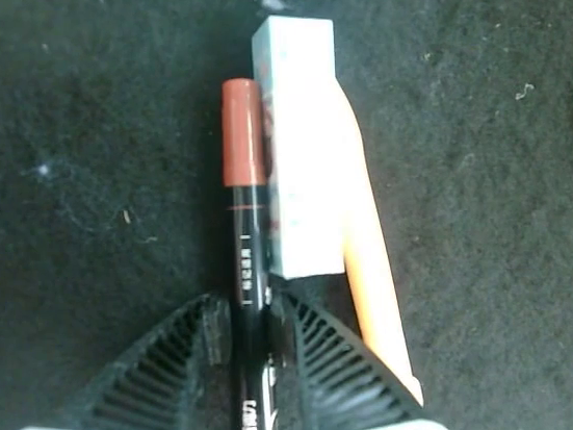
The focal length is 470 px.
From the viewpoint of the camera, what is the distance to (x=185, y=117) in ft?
0.448

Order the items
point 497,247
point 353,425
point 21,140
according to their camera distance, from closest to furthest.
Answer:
point 353,425
point 21,140
point 497,247

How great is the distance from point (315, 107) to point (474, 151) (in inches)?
2.74

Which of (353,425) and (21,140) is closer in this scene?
(353,425)

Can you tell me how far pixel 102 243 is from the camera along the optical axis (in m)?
0.129

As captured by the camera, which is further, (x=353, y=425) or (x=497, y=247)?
(x=497, y=247)

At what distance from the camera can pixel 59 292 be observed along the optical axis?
0.411 feet

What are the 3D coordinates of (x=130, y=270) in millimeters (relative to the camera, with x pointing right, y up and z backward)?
(-44, -16, -131)

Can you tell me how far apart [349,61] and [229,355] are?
9.8cm

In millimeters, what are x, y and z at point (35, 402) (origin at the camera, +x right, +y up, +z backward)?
(-67, -50, -123)

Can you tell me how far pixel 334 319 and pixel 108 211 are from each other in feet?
0.224

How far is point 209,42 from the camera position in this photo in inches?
5.47

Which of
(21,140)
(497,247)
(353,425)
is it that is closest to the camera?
(353,425)

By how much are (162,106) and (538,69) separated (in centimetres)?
13.7

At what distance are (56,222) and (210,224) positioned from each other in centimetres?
4.2

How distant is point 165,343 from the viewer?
0.346ft

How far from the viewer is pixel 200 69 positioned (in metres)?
0.138

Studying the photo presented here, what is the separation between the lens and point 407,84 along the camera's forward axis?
0.525 ft

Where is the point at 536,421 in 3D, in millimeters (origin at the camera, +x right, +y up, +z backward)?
(91, -75, -175)

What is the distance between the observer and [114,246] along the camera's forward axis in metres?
0.130

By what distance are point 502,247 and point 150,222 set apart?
0.403 feet

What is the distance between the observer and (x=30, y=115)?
0.123 metres
